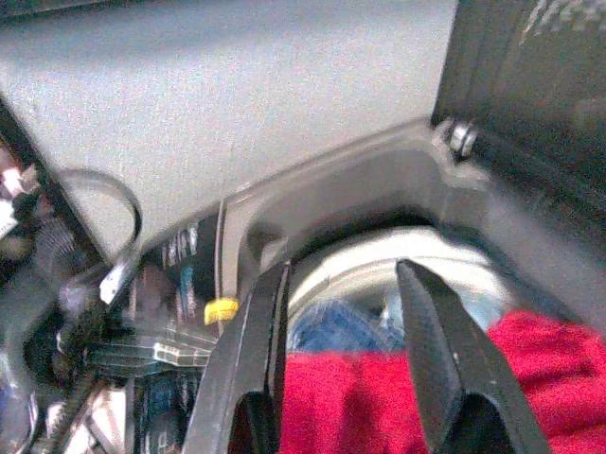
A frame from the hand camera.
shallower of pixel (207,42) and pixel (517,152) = Pixel (517,152)
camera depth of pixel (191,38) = 17.7 in
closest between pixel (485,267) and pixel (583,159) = Pixel (583,159)
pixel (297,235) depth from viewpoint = 17.1 in
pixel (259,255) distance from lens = 15.5 in
